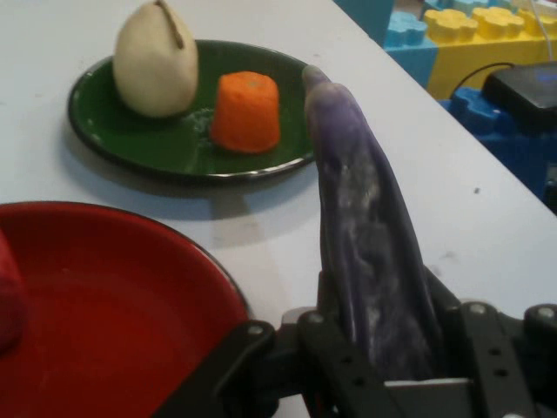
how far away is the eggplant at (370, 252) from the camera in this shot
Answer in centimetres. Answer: 16.6 cm
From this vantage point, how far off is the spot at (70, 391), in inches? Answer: 10.2 in
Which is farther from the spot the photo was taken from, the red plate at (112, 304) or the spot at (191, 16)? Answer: the spot at (191, 16)
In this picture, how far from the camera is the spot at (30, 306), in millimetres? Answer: 291 mm
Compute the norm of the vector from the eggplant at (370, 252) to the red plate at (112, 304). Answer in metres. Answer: 0.185 m
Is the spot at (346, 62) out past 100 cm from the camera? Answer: no
